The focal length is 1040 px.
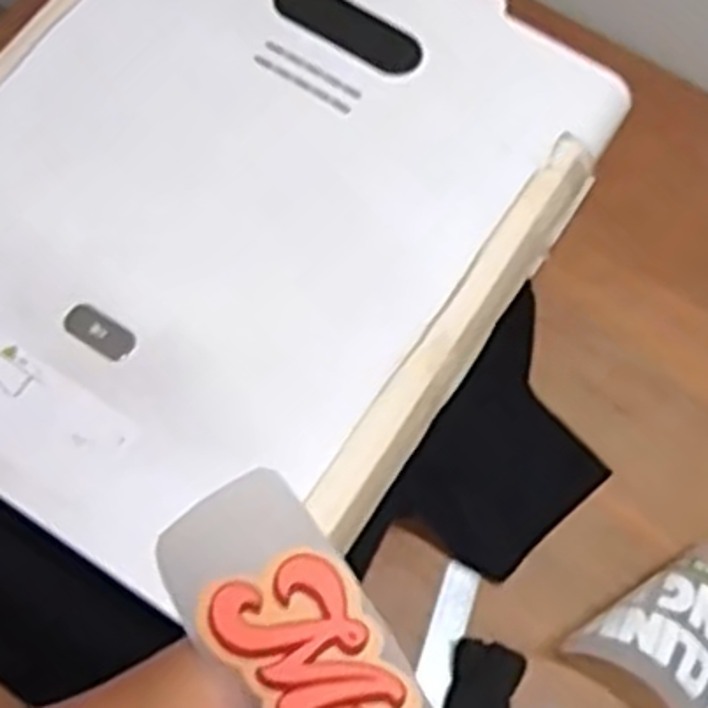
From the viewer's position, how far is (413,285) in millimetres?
700

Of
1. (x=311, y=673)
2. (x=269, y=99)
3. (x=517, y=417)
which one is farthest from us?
(x=517, y=417)

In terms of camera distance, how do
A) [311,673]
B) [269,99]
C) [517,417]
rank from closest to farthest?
[311,673] → [269,99] → [517,417]

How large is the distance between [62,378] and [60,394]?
0.011 metres

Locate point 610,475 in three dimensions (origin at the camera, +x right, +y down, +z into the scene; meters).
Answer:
(0.206, 0.098, 0.862)

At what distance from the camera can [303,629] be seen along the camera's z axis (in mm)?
299

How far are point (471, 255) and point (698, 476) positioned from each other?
30.6 centimetres

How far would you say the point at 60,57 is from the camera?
74.8 centimetres

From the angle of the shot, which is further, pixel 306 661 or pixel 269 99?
pixel 269 99

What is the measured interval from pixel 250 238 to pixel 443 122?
0.557ft

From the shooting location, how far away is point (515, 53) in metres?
0.792

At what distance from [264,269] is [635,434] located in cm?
36.5

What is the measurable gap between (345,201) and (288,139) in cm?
6.4

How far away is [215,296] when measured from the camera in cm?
68.2

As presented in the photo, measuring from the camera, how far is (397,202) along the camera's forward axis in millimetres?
726

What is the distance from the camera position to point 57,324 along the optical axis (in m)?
0.661

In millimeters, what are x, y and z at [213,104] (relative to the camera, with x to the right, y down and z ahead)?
(-101, -179, 745)

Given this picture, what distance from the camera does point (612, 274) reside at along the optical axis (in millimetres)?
920

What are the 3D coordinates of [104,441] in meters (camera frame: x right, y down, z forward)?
(-0.156, 0.055, 0.640)

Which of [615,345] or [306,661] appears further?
[615,345]

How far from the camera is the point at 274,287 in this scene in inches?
27.26

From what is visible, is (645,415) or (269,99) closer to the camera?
(269,99)

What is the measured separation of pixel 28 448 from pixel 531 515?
400 mm
